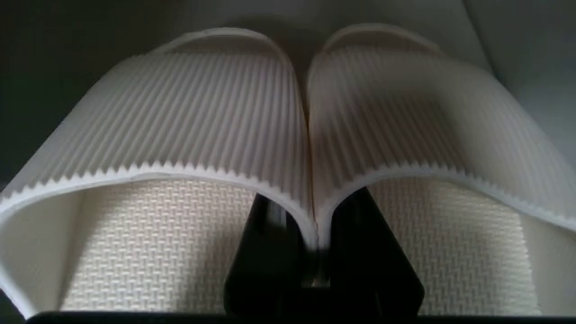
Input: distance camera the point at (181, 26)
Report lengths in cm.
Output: 25.1 cm
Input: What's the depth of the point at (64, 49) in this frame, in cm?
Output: 22.6 cm
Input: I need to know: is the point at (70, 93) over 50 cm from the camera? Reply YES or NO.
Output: NO
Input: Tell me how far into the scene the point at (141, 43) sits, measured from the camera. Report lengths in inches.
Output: 9.4 in
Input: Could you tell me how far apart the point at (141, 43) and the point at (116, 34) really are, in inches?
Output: 0.9 in
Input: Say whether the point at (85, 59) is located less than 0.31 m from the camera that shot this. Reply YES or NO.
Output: YES
